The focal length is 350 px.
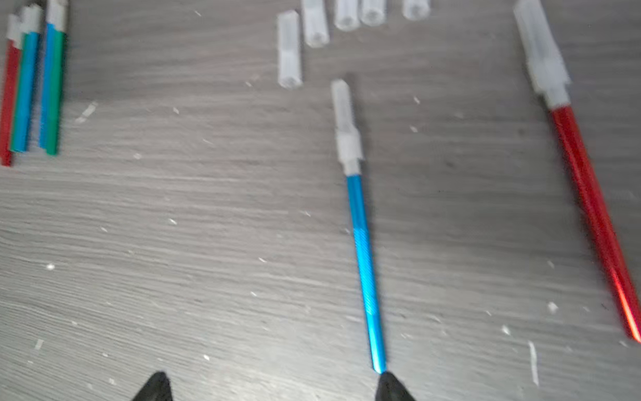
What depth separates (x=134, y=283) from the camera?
0.231 meters

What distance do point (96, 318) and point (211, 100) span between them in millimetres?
170

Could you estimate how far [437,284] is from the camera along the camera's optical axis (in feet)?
0.600

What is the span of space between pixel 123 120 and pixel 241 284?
0.144 m

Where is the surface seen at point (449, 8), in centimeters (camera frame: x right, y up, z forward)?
(6.5, 9.3, 18.7)

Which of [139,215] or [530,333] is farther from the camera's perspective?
[139,215]

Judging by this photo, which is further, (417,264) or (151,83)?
(151,83)

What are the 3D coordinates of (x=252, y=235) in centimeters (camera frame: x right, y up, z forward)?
(-4.3, -2.0, 21.0)

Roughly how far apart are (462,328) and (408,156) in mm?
82

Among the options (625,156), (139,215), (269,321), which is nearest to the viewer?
(625,156)

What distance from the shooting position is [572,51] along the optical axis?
6.82 inches

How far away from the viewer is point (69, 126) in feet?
0.836

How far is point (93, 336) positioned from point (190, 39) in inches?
8.27

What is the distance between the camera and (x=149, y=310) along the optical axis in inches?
8.95

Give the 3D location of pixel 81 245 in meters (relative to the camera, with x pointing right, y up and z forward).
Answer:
(-0.182, -0.032, 0.246)

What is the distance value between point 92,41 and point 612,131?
33.0 centimetres

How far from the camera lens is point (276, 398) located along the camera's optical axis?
0.202 metres

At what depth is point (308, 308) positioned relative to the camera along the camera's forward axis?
0.199m

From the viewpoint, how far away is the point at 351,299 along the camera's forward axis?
0.193m

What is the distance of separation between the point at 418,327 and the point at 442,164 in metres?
0.078

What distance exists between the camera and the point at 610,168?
0.551 feet

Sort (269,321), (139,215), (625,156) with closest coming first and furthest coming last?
(625,156) < (269,321) < (139,215)

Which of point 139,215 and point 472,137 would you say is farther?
point 139,215
